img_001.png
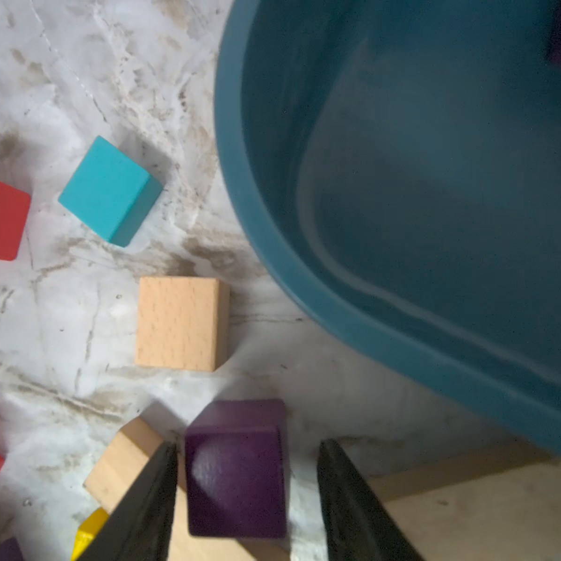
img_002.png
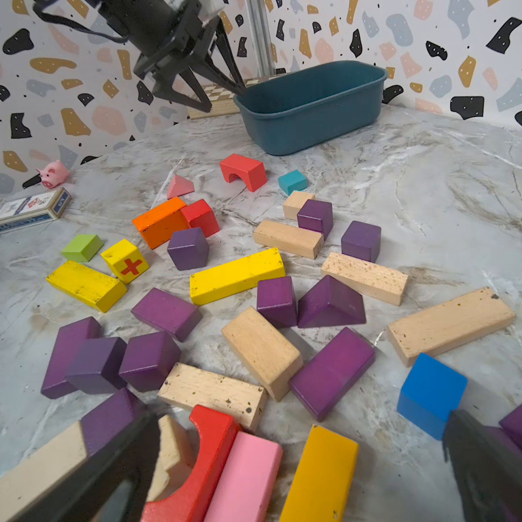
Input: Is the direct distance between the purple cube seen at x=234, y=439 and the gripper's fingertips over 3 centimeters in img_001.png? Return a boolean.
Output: false
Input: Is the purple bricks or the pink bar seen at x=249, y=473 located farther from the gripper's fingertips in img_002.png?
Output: the purple bricks
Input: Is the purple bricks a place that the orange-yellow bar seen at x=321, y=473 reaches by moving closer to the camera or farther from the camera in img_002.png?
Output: farther
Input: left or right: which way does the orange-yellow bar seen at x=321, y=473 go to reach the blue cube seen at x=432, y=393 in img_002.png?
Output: right
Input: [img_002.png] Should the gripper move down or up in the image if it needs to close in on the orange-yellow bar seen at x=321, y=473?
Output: down
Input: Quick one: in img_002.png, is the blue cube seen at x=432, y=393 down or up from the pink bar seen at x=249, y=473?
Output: up
